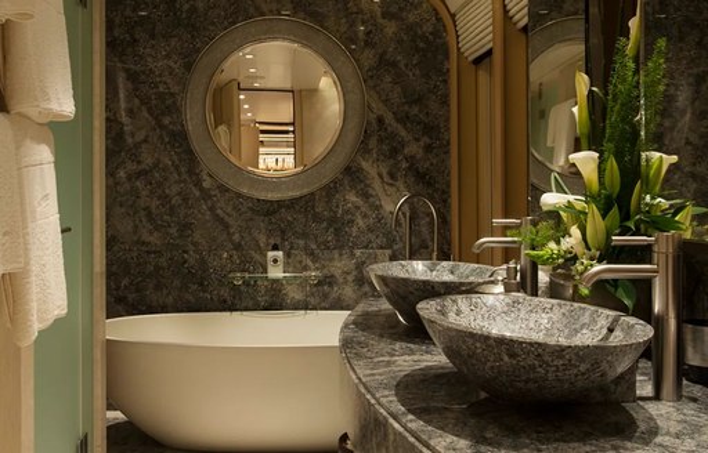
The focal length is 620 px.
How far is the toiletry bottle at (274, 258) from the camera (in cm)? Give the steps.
Edges: (275, 243), (275, 278)
Actual size ~ 20.8 cm
Size in pixels = 278 - 243 = 35 px
Depth = focal length * actual size / size in pixels = 620 * 20.8 / 35 = 368.5 cm
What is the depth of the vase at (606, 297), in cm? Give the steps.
Edges: (548, 281), (650, 307)
Actual size ~ 23.1 cm
Size in pixels = sqrt((650 - 548)**2 + (307 - 281)**2) = 105 px
Depth = focal length * actual size / size in pixels = 620 * 23.1 / 105 = 136.4 cm
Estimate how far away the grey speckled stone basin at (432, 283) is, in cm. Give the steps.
Edges: (368, 276), (497, 277)
Actual size ~ 33.5 cm
Size in pixels = sqrt((497 - 368)**2 + (277 - 276)**2) = 129 px
Depth = focal length * actual size / size in pixels = 620 * 33.5 / 129 = 161.0 cm
